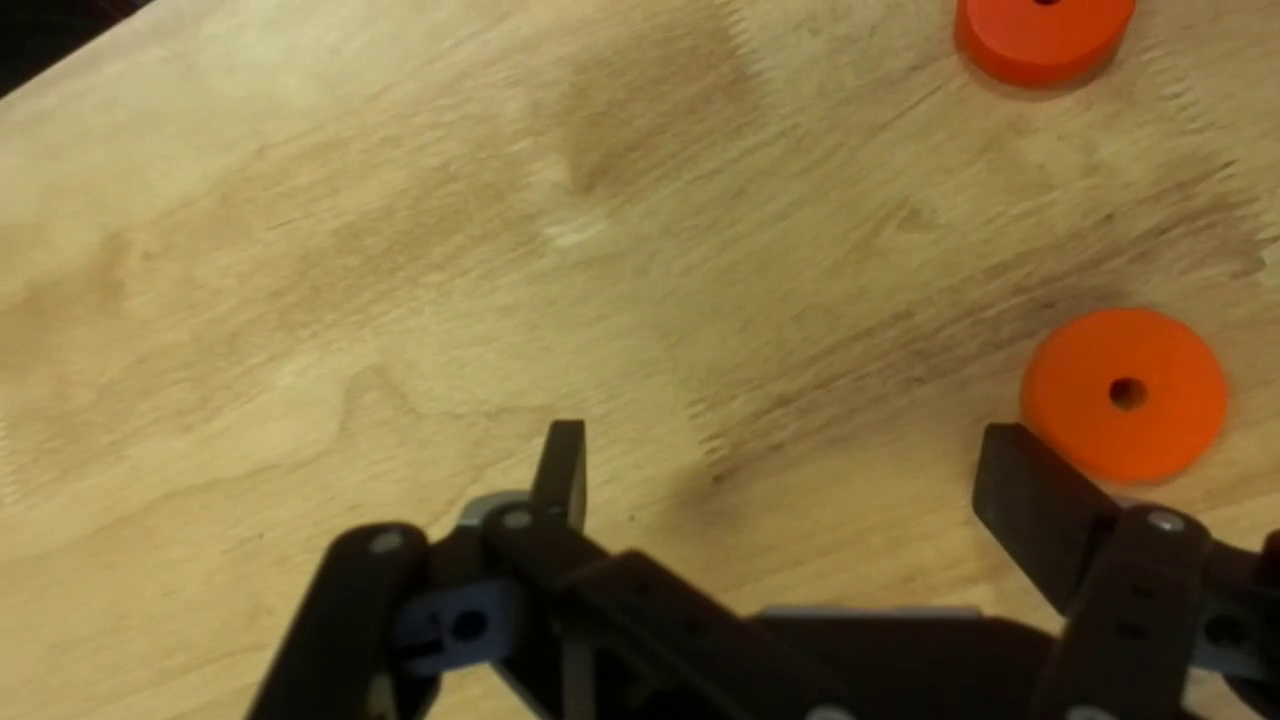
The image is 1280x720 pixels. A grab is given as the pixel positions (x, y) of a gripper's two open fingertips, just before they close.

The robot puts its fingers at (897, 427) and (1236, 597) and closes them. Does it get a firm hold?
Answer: No

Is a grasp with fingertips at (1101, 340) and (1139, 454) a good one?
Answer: No

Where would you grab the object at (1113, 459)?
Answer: [[1078, 269], [1164, 532]]

